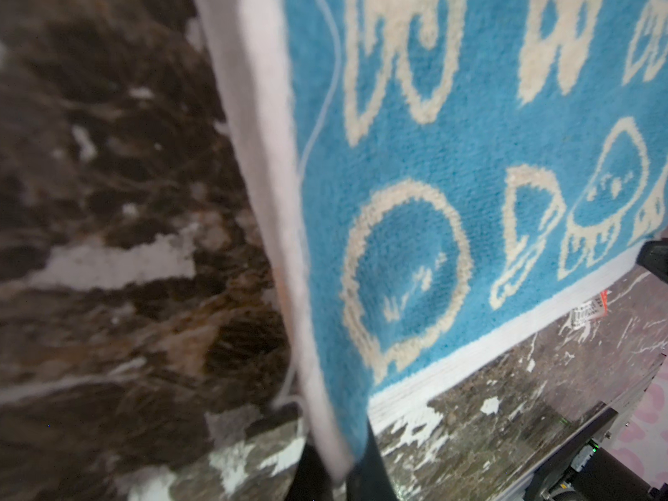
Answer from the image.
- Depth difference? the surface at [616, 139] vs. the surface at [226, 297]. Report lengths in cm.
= 3.4
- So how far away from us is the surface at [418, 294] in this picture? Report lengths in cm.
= 8.7
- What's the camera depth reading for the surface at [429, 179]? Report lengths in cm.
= 7.1
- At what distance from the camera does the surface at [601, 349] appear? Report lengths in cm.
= 26.0
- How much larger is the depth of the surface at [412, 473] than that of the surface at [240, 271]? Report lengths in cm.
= 9.2
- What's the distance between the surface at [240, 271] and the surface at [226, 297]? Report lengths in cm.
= 0.7
